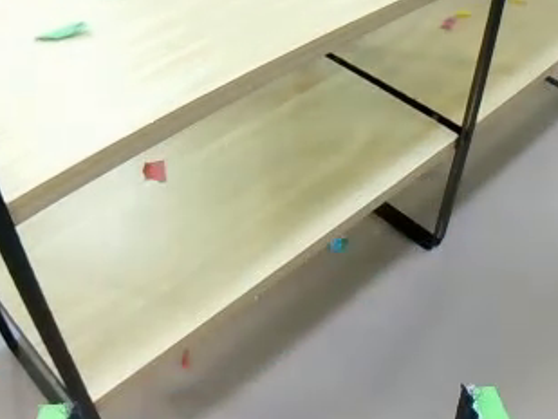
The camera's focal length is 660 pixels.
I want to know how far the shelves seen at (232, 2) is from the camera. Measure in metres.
0.382 m.

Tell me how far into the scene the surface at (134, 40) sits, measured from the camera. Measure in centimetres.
35.1 cm.

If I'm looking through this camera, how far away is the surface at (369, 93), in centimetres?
62.1 cm.

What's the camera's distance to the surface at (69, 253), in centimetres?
47.9 cm.

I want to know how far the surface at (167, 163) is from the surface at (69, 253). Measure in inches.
4.7 in.

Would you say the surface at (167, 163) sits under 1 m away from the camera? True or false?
True.

